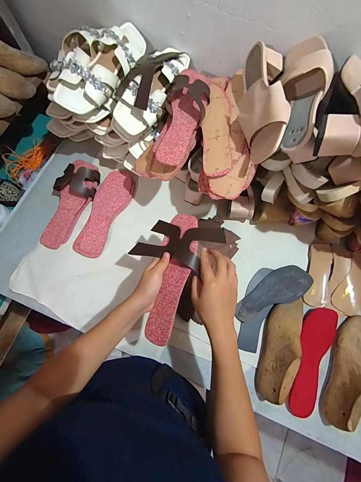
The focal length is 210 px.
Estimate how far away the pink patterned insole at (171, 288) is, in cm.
39.4
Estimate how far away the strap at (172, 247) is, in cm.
41.8
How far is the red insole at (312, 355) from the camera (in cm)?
49.6
